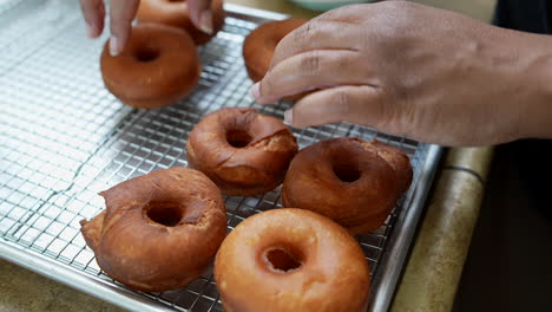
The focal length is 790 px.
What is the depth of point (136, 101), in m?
0.626
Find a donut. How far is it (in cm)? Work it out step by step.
Position in the image: (158, 229)
Edges: (96, 257), (223, 201)
Apparent size = sqrt((223 - 96)^2 + (257 - 201)^2) = 139 px
Real size: about 8.5 cm
Distance from the camera = focal length * real size / apparent size = 790 * 8.5 / 139 = 48.3 cm
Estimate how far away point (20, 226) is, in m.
0.526
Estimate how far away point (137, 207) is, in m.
0.495
